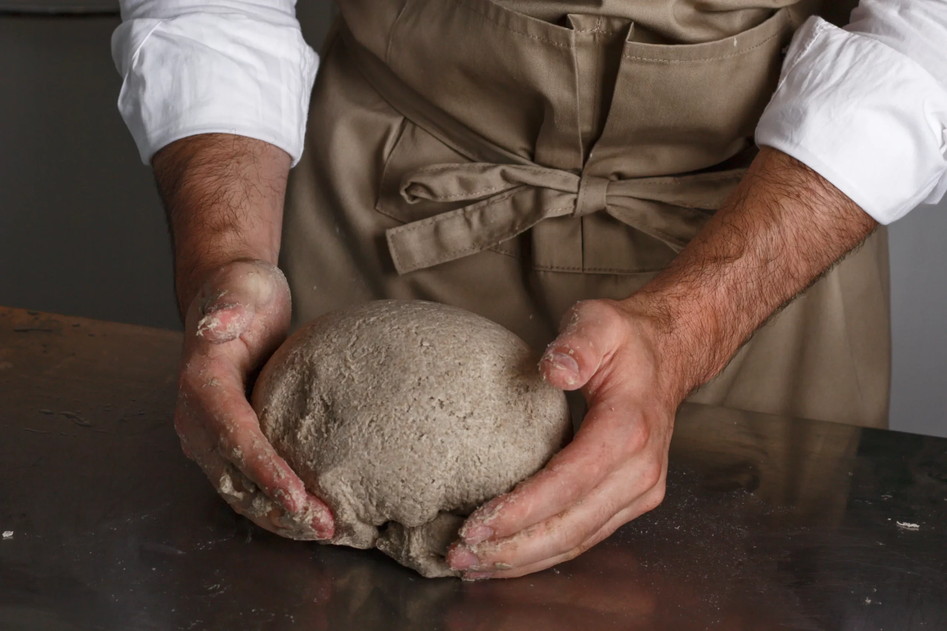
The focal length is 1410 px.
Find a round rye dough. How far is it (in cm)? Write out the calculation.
Location: (409, 422)
Opposite edges: (253, 405), (568, 439)
Apparent span = √((568 − 253)² + (439 − 405)²) = 317 px
True span ≈ 17.8 cm
Depth = focal length × true span / apparent span = 1410 × 17.8 / 317 = 79.2 cm
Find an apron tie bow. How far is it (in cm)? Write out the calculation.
Location: (539, 202)
Opposite edges: (386, 231), (732, 188)
Apparent span = √((732 − 386)² + (231 − 188)²) = 349 px
True span ≈ 24.9 cm
Depth = focal length × true span / apparent span = 1410 × 24.9 / 349 = 100.6 cm
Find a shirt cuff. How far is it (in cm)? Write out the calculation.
Location: (214, 78)
Opposite edges: (119, 71), (310, 84)
Apparent span = √((310 − 119)² + (84 − 71)²) = 191 px
True span ≈ 13.5 cm
Depth = focal length × true span / apparent span = 1410 × 13.5 / 191 = 99.7 cm
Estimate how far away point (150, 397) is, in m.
0.95
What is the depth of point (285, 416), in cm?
81.1
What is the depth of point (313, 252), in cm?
111.6
